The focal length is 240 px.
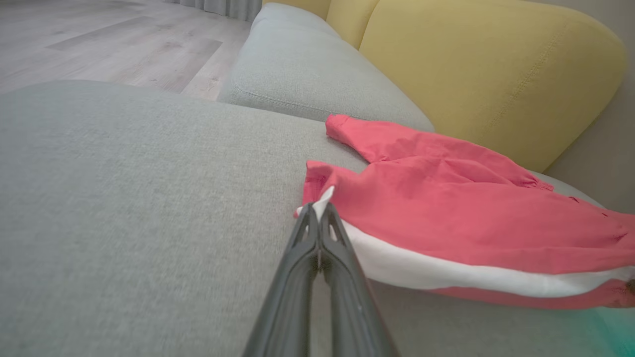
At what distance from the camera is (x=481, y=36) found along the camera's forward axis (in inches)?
23.99

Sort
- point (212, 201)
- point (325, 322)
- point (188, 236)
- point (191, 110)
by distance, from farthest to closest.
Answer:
point (191, 110) → point (212, 201) → point (188, 236) → point (325, 322)

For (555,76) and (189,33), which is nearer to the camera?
(555,76)

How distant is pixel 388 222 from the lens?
195 millimetres

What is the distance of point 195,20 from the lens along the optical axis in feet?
7.849

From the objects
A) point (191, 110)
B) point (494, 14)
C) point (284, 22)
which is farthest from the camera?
point (284, 22)

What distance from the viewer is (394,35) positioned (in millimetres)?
1038

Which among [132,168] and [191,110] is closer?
[132,168]

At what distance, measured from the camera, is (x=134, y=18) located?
1.885 m

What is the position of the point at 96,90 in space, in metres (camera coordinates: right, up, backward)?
(-0.276, 0.124, -0.290)

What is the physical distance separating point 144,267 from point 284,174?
0.439 feet

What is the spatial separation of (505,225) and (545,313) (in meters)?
0.082

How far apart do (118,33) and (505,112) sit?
2159 mm

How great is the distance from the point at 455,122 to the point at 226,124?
0.611 metres

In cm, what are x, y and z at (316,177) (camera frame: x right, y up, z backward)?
(-0.1, 1.0, -21.8)

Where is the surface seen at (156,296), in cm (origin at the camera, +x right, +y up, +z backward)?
(-8.9, -6.0, -13.1)

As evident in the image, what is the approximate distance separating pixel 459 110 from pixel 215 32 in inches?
92.37

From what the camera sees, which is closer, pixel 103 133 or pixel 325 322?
pixel 325 322

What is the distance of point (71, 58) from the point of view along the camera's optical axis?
1.094 m

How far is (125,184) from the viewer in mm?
181

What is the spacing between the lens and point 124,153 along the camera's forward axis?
0.673ft

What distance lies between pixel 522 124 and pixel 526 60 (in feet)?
0.458

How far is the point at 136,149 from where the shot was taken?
0.698 ft
